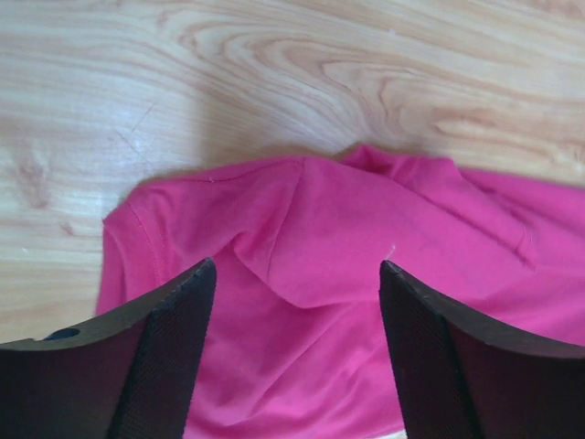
Tell me if the point at (132, 395) is beyond 10 cm from the camera. (yes/no)
No.
please estimate depth for the point at (260, 58)
Answer in centimetres. Round it.
Roughly 20 cm.
How far is the point at (319, 202) from me, looking through this camera? Answer in centimetres. Round it.
Roughly 20 cm.
Tell me: the point at (162, 53) or the point at (359, 267), which is nearer the camera?
The point at (162, 53).
Camera-to-point at (407, 144) range? Answer in centimetres. Round it.
Roughly 23 cm.
Estimate the camera's range to the point at (534, 137). Answer in centimetres. Round it.
Roughly 25 cm.
